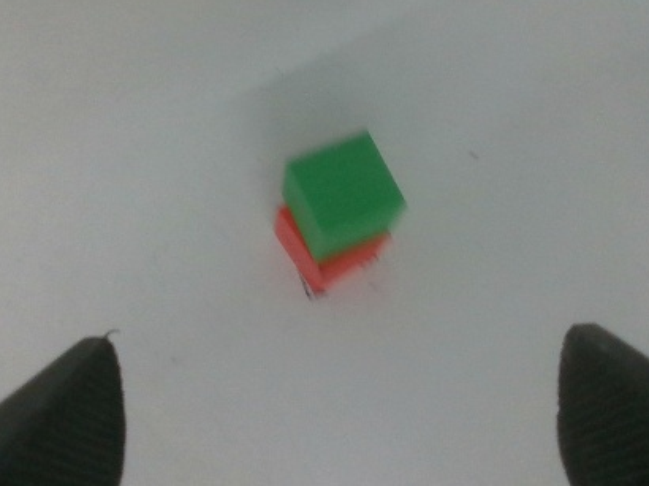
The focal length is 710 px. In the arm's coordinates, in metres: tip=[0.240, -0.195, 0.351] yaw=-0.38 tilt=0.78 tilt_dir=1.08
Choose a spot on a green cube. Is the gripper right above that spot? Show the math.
Green cube: pixel (342, 192)
Spot straight below the gripper: (279, 465)
Offset right in the picture: about 0.031 m
Offset up in the picture: about 0.125 m
Picture right, in the arm's axes = (cos(yaw), sin(yaw)) = (cos(-0.38), sin(-0.38)) = (0.929, -0.371)
Picture up, in the arm's axes = (-sin(yaw), cos(yaw)) = (0.371, 0.929)
Move = offset right * picture right + offset up * picture up = 0.031 * (0.929, -0.371) + 0.125 * (0.371, 0.929) = (0.075, 0.105) m
Target = tip + move = (0.240, -0.195) + (0.075, 0.105) = (0.315, -0.090) m
Distance to move = sqrt(0.075^2 + 0.105^2) = 0.129 m
Lined up (within 0.02 m)? 0.129 >= 0.02, so no
